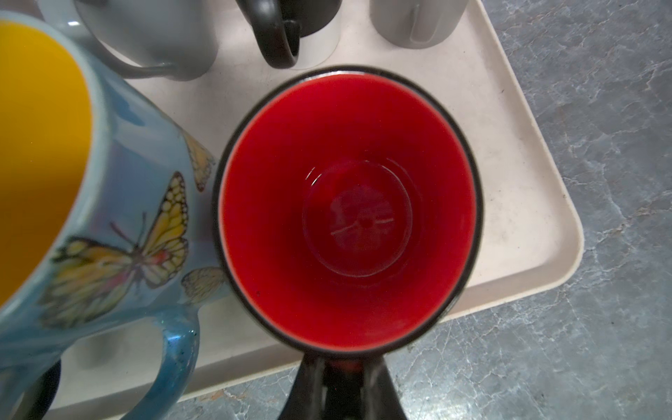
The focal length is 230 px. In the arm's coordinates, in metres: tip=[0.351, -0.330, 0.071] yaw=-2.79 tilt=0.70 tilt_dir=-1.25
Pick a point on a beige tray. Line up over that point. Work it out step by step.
Beige tray: pixel (527, 218)
Spot straight below the gripper: (342, 340)
Offset right in the picture: about 0.124 m
Offset up in the picture: about 0.056 m
Picture right, in the arm's axes = (cos(yaw), sin(yaw)) = (cos(-2.79), sin(-2.79)) = (-0.939, -0.344)
Picture up, in the arm's axes = (-sin(yaw), cos(yaw)) = (0.344, -0.939)
Move = offset right * picture right + offset up * picture up = 0.124 * (-0.939, -0.344) + 0.056 * (0.344, -0.939) = (-0.097, -0.095) m
New position = tip + move = (0.351, -0.330) + (-0.097, -0.095) = (0.254, -0.425) m
Length of the move = sqrt((-0.097)^2 + (-0.095)^2) = 0.136 m
Lined up before moving (within 0.02 m)? 0.136 >= 0.02, so no
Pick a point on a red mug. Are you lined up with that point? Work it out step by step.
Red mug: pixel (349, 218)
Spot straight below the gripper: (342, 340)
Offset right in the picture: about 0.004 m
Offset up in the picture: about 0.053 m
Picture right, in the arm's axes = (cos(yaw), sin(yaw)) = (cos(-2.79), sin(-2.79)) = (-0.939, -0.344)
Picture up, in the arm's axes = (-sin(yaw), cos(yaw)) = (0.344, -0.939)
Move = offset right * picture right + offset up * picture up = 0.004 * (-0.939, -0.344) + 0.053 * (0.344, -0.939) = (0.014, -0.051) m
New position = tip + move = (0.351, -0.330) + (0.014, -0.051) = (0.365, -0.381) m
Length of the move = sqrt(0.014^2 + (-0.051)^2) = 0.053 m
Lined up (within 0.02 m)? 0.053 >= 0.02, so no
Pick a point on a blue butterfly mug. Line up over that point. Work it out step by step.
Blue butterfly mug: pixel (109, 233)
Spot straight below the gripper: (342, 340)
Offset right in the picture: about -0.057 m
Offset up in the picture: about 0.035 m
Picture right, in the arm's axes = (cos(yaw), sin(yaw)) = (cos(-2.79), sin(-2.79)) = (-0.939, -0.344)
Picture up, in the arm's axes = (-sin(yaw), cos(yaw)) = (0.344, -0.939)
Move = offset right * picture right + offset up * picture up = -0.057 * (-0.939, -0.344) + 0.035 * (0.344, -0.939) = (0.066, -0.013) m
New position = tip + move = (0.351, -0.330) + (0.066, -0.013) = (0.417, -0.343) m
Length of the move = sqrt(0.066^2 + (-0.013)^2) = 0.067 m
Lined up before moving (within 0.02 m)? 0.067 >= 0.02, so no
